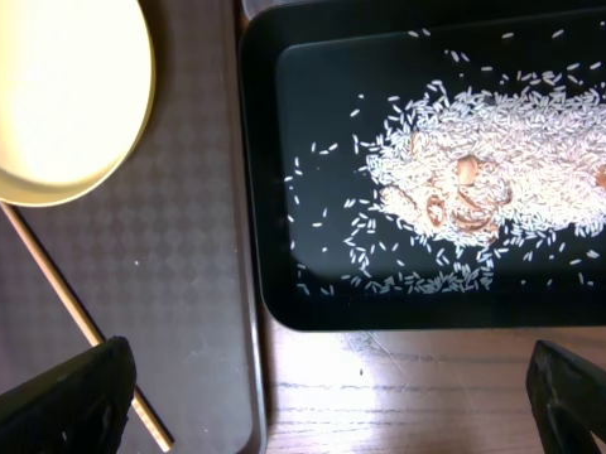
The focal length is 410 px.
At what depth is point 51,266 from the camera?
32.1 cm

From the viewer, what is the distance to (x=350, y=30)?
24.9cm

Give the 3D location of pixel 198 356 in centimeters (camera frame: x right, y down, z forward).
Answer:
(-7.7, 9.6, 30.8)

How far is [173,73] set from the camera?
0.280m

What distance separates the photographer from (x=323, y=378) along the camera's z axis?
0.295 m

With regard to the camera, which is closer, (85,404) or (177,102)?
(85,404)

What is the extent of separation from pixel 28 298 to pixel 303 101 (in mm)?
263

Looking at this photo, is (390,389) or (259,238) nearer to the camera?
(259,238)

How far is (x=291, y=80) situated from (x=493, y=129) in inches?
5.15

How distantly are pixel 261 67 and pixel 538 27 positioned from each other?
0.167 m

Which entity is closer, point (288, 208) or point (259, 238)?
point (259, 238)

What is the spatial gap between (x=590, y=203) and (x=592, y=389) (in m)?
0.217

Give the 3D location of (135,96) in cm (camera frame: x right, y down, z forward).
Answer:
(-11.3, -8.9, 28.3)

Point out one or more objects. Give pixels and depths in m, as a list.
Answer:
- black tray (292, 87): 0.266 m

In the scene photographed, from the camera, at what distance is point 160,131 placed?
0.288 m

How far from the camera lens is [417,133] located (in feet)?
0.833

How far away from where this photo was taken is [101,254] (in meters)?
0.311

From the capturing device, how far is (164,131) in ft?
0.942
